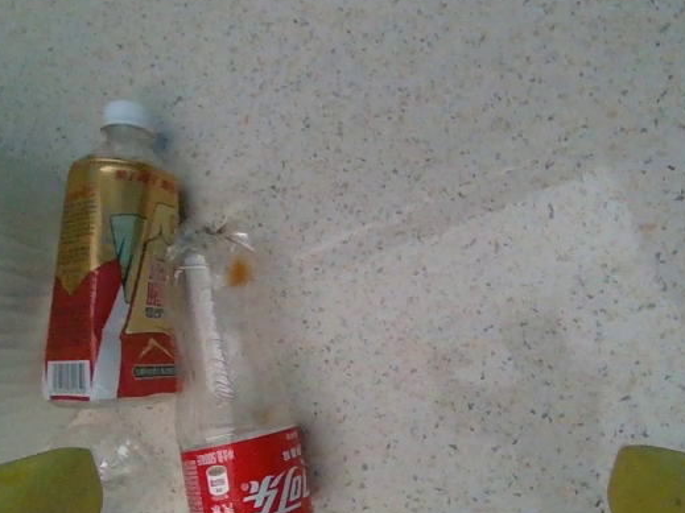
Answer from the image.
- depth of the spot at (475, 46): 29.4 cm
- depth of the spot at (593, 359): 24.8 cm
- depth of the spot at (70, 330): 27.3 cm
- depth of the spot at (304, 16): 33.6 cm
